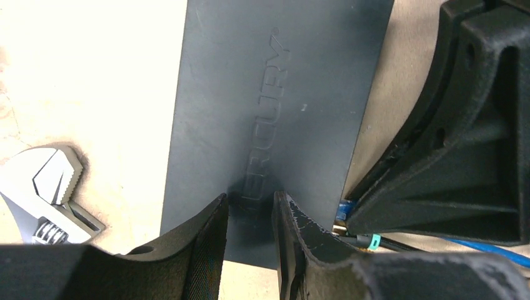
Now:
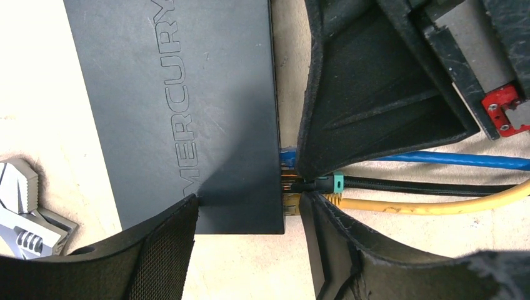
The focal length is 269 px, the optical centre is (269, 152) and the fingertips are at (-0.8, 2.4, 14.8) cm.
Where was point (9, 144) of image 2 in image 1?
[60, 128]
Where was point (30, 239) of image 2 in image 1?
[53, 232]
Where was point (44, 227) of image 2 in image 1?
[73, 223]
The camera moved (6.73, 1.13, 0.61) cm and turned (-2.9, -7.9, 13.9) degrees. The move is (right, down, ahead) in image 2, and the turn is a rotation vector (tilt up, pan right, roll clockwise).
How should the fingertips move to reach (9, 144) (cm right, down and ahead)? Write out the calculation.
In image 1: (60, 128)
Lens distortion: small
Without the rotation = (60, 128) rotated by (2.9, 7.9, -13.9) degrees = (112, 159)
Parallax in x = 112 - 9 = 103 px
Pixels from centre = 112 - 269 = -157 px
Depth = (focal length * move right - pixels from centre * move ahead) / parallax = (269 * 6.73 - (-157) * 0.61) / 103 = (1810.37 - (-95.77)) / 103 = 1906.14 / 103 = 18.5 cm
Right of the camera ≈ -18.1 cm
Down from the camera ≈ -0.5 cm
From the fingertips = (right, down, depth) - fingertips = (-18.1, -0.5, 18.5) - (-0.8, 2.4, 14.8) = (-17.3, -2.9, 3.7) cm
Between the fingers? no
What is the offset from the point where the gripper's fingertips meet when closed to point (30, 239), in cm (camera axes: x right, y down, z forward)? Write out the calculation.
In image 1: (53, 232)
Lens distortion: small
Without the rotation = (53, 232) rotated by (2.9, 7.9, -13.9) degrees = (131, 251)
Parallax in x = 131 - 30 = 101 px
Pixels from centre = 131 - 269 = -138 px
Depth = (focal length * move right - pixels from centre * move ahead) / parallax = (269 * 6.73 - (-138) * 0.61) / 101 = (1810.37 - (-84.18)) / 101 = 1894.55 / 101 = 18.8 cm
Right of the camera ≈ -16.9 cm
Down from the camera ≈ 6.1 cm
From the fingertips = (right, down, depth) - fingertips = (-16.9, 6.1, 18.8) - (-0.8, 2.4, 14.8) = (-16.1, 3.7, 4.0) cm
Between the fingers? no
